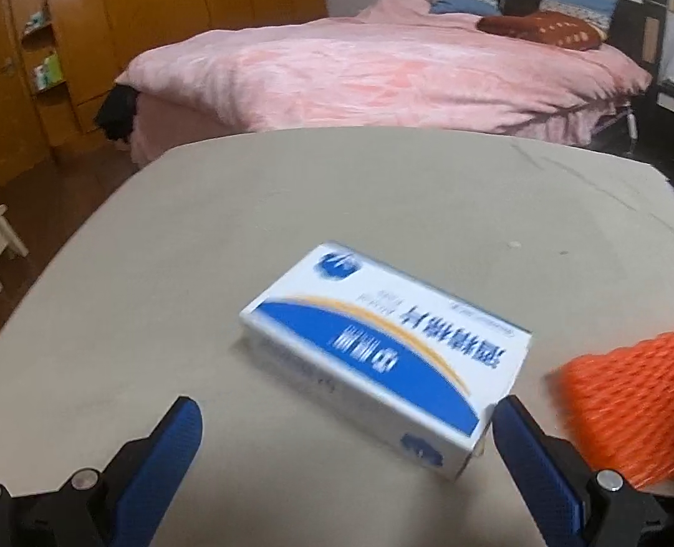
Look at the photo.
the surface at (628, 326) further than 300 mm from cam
nope
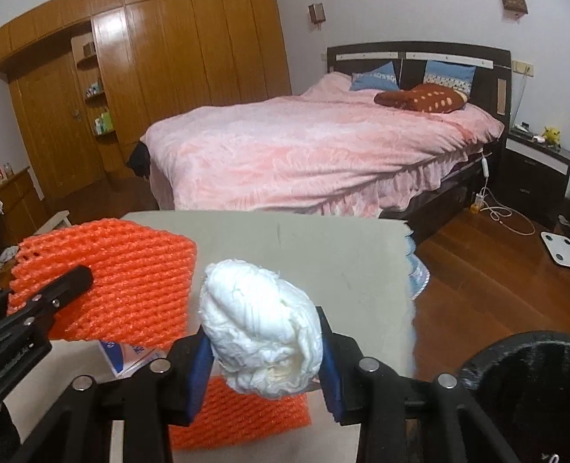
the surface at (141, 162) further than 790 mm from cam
yep
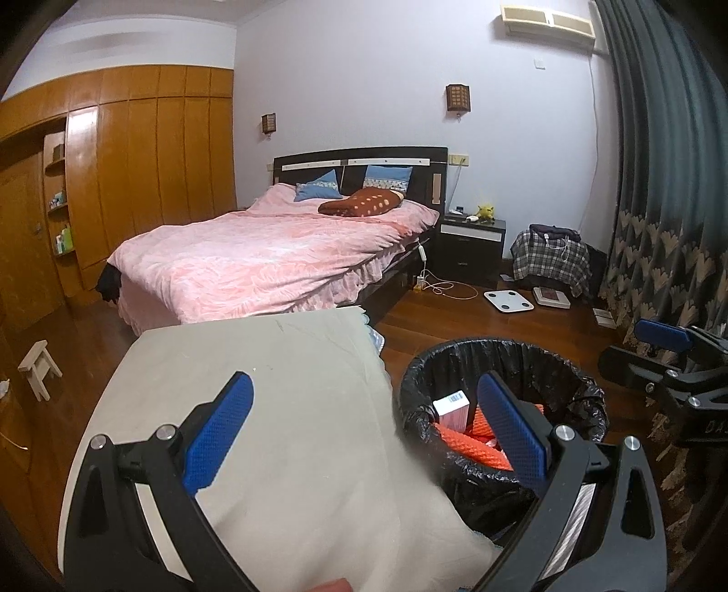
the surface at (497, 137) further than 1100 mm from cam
yep
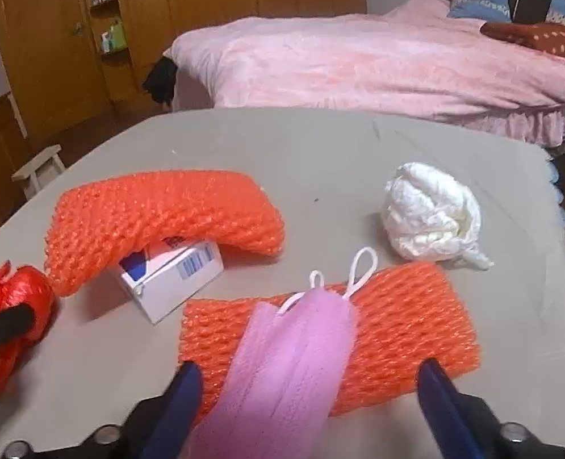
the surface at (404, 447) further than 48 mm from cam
yep
